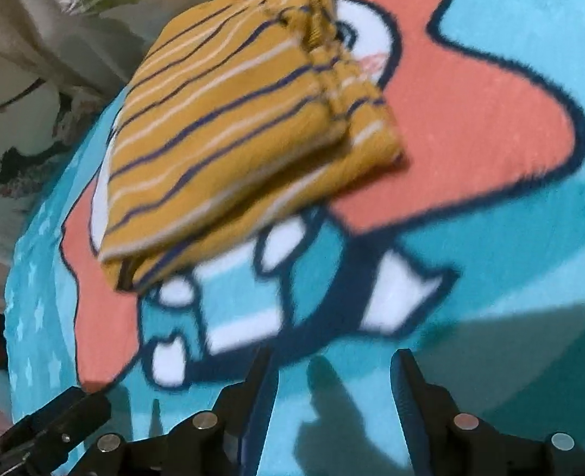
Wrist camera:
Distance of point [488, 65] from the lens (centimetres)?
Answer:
14.0 centimetres
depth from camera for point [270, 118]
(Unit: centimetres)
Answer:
15.6 centimetres
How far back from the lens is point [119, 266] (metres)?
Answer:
0.201 metres
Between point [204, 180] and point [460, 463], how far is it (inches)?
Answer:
6.3 inches
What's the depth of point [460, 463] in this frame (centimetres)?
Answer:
5.6 centimetres
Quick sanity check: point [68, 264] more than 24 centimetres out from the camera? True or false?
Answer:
True
